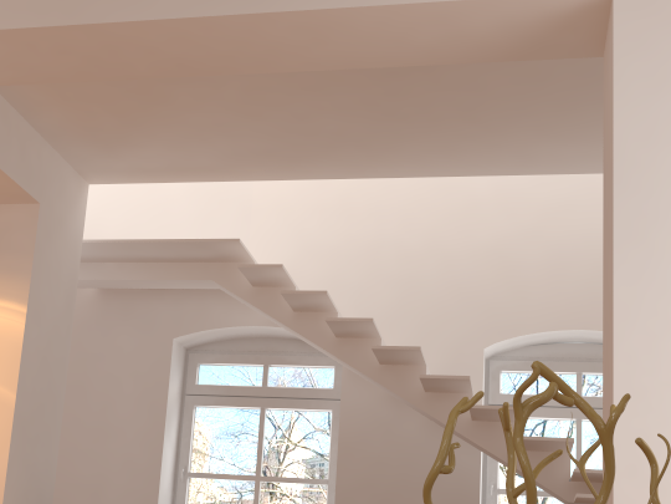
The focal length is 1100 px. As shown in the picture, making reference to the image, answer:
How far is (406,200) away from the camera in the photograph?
27.2ft

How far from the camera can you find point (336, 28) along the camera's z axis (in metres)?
4.51

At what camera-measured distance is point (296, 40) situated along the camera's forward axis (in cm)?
461

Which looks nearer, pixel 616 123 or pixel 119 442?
pixel 616 123

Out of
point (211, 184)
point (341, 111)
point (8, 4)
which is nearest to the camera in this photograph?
point (8, 4)

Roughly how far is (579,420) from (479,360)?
2.75 feet

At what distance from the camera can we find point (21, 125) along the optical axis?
6383 mm

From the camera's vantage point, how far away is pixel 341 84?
5854 mm

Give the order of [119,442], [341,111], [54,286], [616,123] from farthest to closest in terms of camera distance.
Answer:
[119,442]
[54,286]
[341,111]
[616,123]

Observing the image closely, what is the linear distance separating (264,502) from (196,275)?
10.0 feet

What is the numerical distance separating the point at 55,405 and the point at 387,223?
285cm

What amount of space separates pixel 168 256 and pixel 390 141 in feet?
6.36

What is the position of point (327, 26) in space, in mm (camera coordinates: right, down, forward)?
(-38, -893, 4498)

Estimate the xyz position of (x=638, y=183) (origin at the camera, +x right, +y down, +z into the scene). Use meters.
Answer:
(1.03, -0.23, 3.95)

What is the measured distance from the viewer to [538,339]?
26.3 ft

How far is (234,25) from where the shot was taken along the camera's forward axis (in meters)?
4.51

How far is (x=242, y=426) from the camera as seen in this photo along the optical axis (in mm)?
10110

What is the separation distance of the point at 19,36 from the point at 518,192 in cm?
445

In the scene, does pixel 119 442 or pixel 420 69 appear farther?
pixel 119 442

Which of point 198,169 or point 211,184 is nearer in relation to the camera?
point 198,169

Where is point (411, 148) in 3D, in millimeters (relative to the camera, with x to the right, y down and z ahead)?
(440, -599, 6610)

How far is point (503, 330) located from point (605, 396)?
12.5ft

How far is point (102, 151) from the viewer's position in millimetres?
6835
